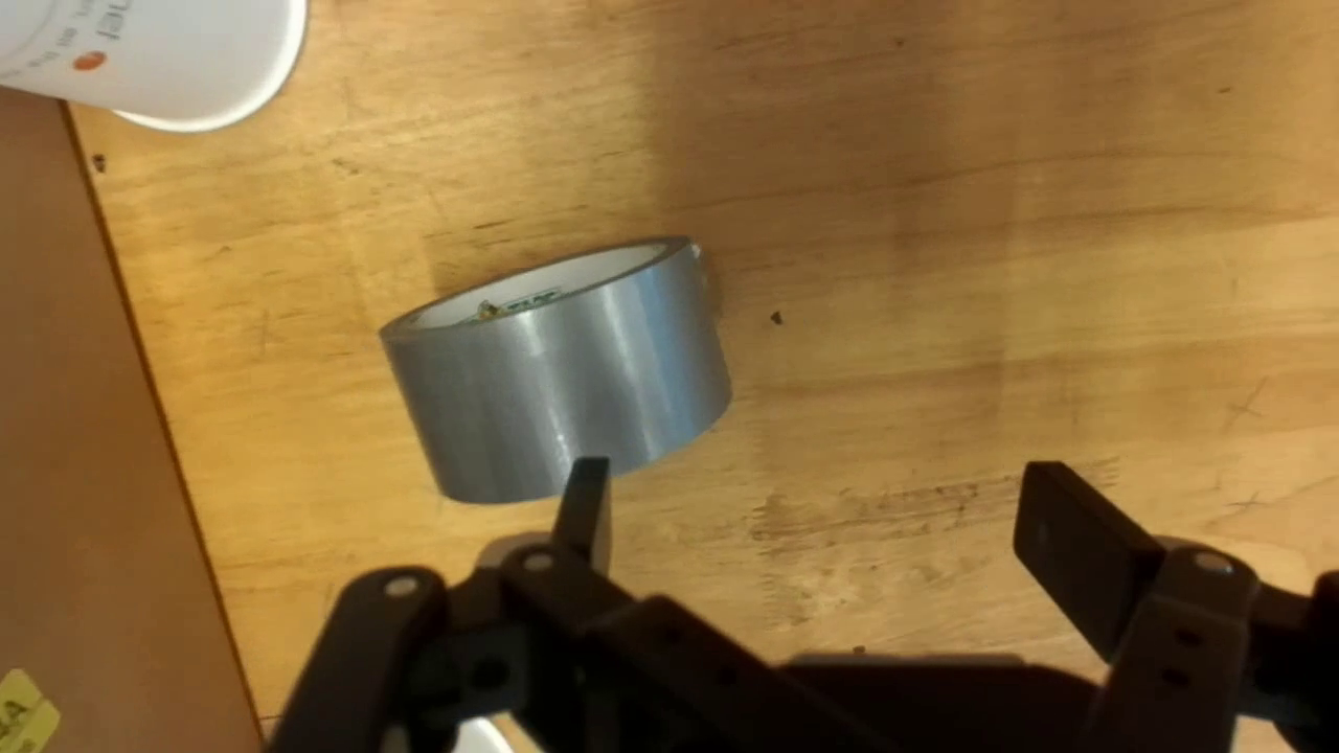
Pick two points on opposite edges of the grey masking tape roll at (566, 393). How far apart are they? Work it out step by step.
Actual size ≈ 8.9 cm
Edges: (414, 424), (714, 327)
Size in pixels = sqrt((714 - 414)^2 + (424 - 327)^2) = 315 px
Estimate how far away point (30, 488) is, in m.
0.222
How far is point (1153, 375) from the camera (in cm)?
27.5
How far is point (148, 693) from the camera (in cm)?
26.2
